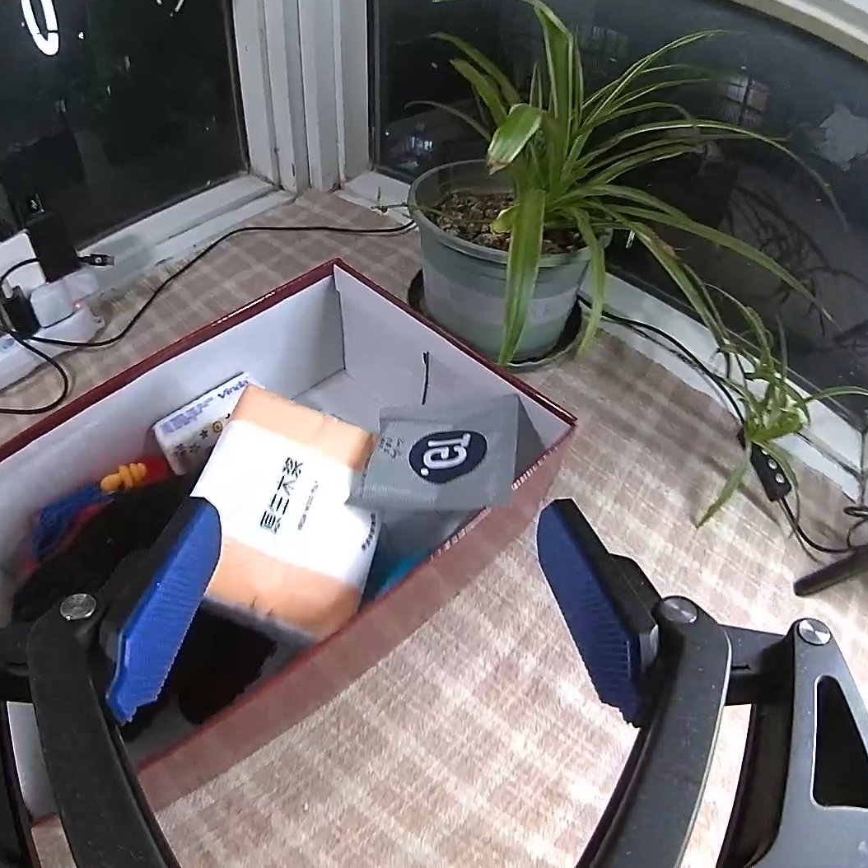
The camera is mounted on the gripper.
Q: Would a line sliding down from the top of the photo reach the orange-and-white tissue pack before the potted spider plant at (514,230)?
(A) yes
(B) no
A: (B)
Q: To slide the charging block at (2,364) toward the orange-and-white tissue pack, which way do I push it, left or right, from the camera's view?
(A) right
(B) left
A: (A)
Q: If a torch held at the camera lights two identical objects, which ends up lit more strongly, the charging block at (2,364) or the potted spider plant?
(A) the charging block
(B) the potted spider plant
A: (B)
Q: If the orange-and-white tissue pack and the charging block at (2,364) were towed in a line straight toward the camera, would the charging block at (2,364) be in front?
(A) yes
(B) no
A: (B)
Q: Measuring each object's horizontal distance from the right edge of the image, which is closer, the orange-and-white tissue pack or the potted spider plant?
(A) the potted spider plant
(B) the orange-and-white tissue pack
A: (A)
Q: Which one, the potted spider plant or the charging block at (2,364), is not the leftmost of the two?
(A) the potted spider plant
(B) the charging block
A: (A)
